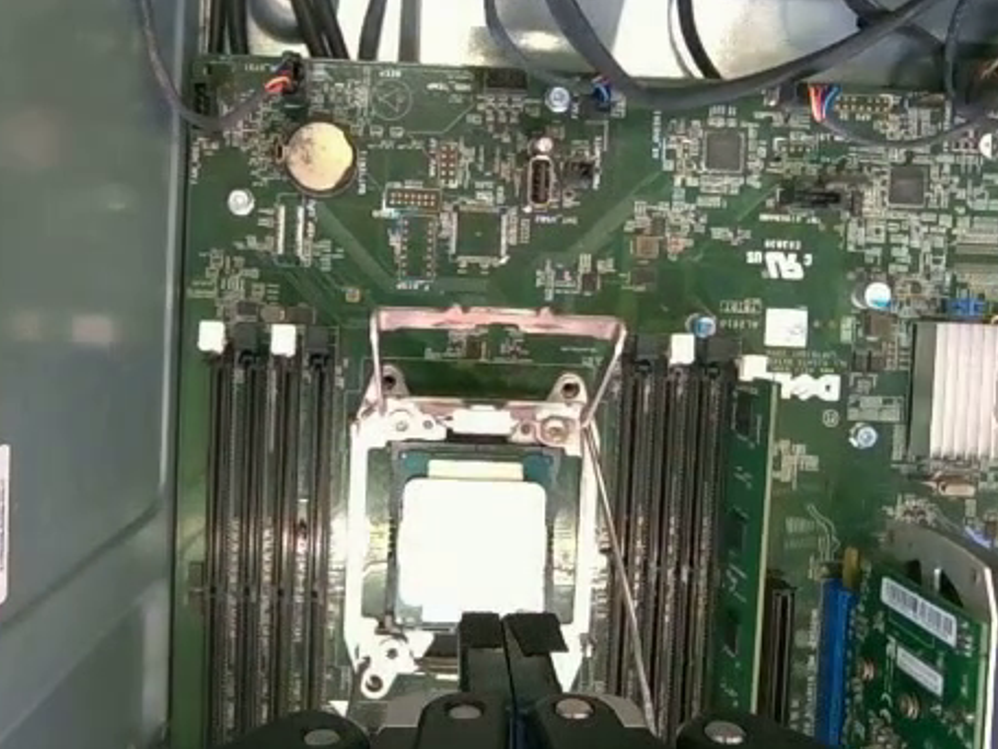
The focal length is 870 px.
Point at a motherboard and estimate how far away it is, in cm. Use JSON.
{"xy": [747, 393], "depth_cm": 25.4}
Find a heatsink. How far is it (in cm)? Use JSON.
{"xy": [990, 393], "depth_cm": 26.3}
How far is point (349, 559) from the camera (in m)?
0.27
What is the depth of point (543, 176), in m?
0.26
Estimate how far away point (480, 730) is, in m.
0.11
